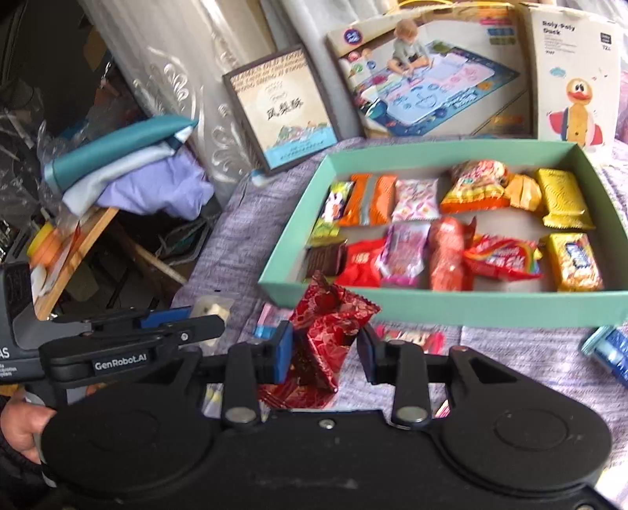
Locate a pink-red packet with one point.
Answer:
[412,337]

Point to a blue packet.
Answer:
[612, 351]

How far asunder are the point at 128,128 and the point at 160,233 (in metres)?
0.758

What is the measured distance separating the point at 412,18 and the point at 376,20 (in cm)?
5.5

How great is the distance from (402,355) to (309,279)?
25.4cm

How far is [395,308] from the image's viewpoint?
250 mm

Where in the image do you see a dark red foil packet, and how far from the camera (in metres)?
(327,329), 0.133 metres

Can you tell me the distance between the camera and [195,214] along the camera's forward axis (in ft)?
1.357

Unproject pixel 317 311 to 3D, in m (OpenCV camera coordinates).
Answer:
(-0.004, 0.027, 0.145)

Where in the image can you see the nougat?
(214, 309)

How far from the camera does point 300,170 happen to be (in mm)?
505

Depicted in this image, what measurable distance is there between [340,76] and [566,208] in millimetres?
417

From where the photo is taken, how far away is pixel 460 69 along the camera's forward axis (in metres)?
0.349

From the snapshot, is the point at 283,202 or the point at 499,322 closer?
the point at 499,322

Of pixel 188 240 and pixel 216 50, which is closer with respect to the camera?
pixel 216 50

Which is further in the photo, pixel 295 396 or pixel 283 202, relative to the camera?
pixel 283 202

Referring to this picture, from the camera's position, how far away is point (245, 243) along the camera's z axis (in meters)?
0.418

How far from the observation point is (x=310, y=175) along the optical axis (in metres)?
0.504

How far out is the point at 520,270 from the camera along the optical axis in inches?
8.56

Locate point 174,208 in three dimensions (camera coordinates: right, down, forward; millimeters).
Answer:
(-233, -77, 404)

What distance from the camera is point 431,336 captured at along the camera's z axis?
0.797 ft

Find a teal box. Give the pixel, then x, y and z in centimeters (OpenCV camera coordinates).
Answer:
(451, 308), at (10.4, 4.2, 22.4)
